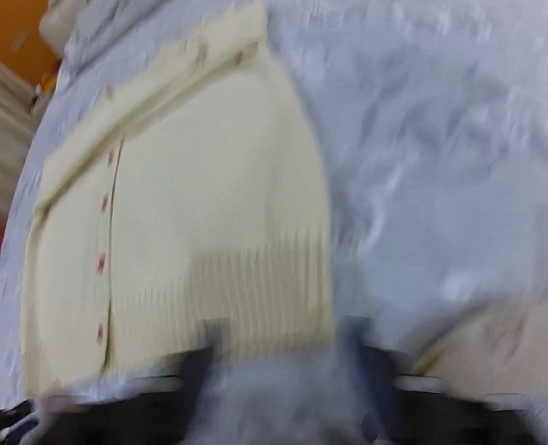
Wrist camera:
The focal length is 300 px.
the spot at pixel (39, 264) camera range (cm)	37.9
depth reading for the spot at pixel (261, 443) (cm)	17.2
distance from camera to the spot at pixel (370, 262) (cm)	18.4
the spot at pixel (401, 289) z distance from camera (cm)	16.7
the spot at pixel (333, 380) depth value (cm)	16.6
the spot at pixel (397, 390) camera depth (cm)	7.2
